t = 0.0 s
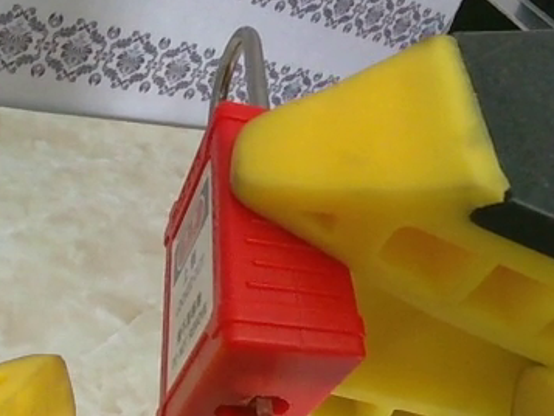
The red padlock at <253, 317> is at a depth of 78 mm.
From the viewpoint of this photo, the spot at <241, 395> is 87 mm away.
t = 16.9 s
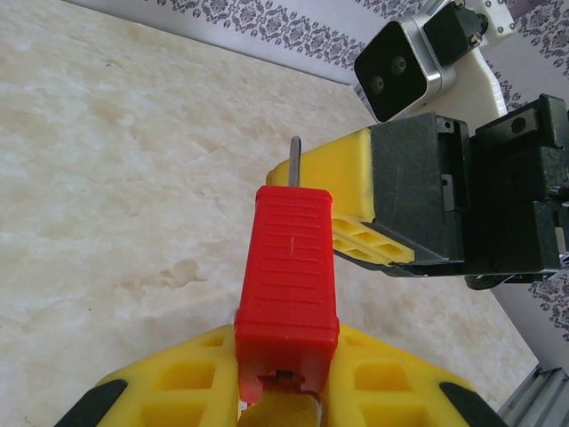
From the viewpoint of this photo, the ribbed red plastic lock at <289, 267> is 81 mm away.
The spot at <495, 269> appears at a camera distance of 131 mm.
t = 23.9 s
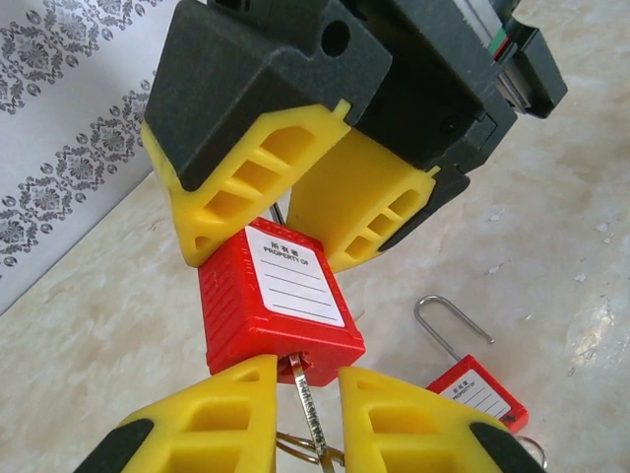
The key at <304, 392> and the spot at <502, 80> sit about 96 mm from each other.
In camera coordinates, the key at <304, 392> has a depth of 93 mm.
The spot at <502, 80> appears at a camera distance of 102 mm.
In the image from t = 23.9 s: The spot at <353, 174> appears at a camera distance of 123 mm.
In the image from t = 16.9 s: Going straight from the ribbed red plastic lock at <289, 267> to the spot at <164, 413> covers 38 mm.
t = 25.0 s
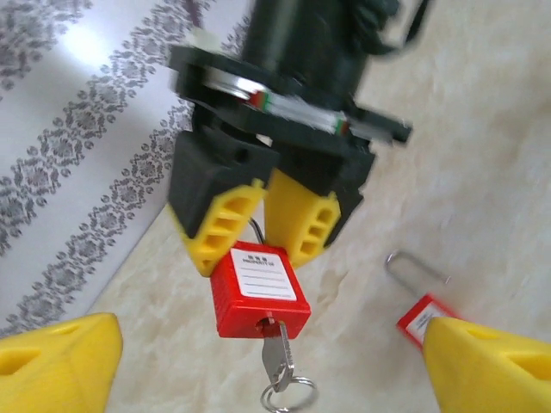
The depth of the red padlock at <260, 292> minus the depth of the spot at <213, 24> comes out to -534 mm.
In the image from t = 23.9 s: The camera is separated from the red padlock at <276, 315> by 90 mm.
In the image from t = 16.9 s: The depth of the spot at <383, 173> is 125 mm.
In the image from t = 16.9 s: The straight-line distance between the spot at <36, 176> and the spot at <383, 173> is 322 mm.
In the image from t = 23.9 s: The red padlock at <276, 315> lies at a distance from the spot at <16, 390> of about 468 mm.
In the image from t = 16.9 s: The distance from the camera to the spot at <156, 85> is 480 mm.
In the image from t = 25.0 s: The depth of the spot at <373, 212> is 379 mm.
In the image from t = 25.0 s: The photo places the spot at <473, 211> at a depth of 314 mm.
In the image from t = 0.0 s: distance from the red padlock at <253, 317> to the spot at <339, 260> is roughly 17 mm
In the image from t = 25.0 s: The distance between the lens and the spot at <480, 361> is 71 mm.
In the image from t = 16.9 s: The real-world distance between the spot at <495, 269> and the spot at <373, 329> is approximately 331 mm.
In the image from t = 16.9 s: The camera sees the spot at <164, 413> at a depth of 55 mm.
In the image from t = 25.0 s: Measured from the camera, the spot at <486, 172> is 326 mm away.
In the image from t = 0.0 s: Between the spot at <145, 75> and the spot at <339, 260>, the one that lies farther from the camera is the spot at <145, 75>.
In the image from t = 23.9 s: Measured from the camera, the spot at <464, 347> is 268 mm away.
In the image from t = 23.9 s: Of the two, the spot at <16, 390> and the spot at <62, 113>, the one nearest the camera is the spot at <16, 390>.
